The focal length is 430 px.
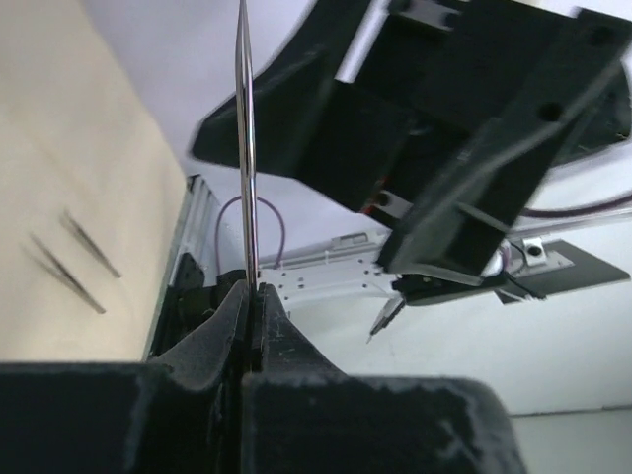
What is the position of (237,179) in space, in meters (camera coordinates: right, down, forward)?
(-0.161, -0.117, 0.854)

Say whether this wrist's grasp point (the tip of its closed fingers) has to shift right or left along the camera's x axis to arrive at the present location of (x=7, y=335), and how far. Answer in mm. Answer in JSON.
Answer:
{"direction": "left", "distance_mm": 263}

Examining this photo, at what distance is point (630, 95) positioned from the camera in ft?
0.73

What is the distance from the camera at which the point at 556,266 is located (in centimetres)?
86.1

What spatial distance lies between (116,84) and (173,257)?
27.7cm

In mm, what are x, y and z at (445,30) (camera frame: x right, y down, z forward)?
(54, -86, 183)

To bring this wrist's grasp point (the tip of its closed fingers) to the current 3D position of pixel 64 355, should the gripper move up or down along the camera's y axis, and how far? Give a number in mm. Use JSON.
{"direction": "down", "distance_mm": 107}

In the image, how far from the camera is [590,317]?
5.304 feet

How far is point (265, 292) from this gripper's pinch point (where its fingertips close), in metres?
0.02

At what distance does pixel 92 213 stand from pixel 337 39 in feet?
1.45

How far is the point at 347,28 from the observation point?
0.17 m

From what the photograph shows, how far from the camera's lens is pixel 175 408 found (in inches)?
1.63

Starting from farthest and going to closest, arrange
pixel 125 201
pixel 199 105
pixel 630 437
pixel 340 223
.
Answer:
1. pixel 630 437
2. pixel 340 223
3. pixel 199 105
4. pixel 125 201

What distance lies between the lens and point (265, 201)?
0.91 meters

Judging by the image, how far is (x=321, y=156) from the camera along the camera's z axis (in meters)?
0.20

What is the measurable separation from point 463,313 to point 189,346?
162.4 centimetres

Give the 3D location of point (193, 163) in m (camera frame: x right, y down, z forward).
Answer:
(-0.239, -0.143, 0.808)

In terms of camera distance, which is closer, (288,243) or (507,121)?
(507,121)

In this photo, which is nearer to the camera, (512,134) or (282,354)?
(282,354)

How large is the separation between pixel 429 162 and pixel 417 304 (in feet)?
1.31

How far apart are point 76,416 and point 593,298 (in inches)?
70.21

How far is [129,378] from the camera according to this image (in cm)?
3.2

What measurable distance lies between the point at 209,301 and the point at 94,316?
195mm

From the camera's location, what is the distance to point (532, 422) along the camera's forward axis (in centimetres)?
236.3

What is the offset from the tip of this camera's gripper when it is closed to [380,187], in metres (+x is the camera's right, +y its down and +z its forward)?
(0.050, -0.041, 0.051)

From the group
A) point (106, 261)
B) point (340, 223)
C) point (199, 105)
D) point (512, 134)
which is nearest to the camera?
point (512, 134)

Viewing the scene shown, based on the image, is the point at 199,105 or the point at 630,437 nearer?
the point at 199,105
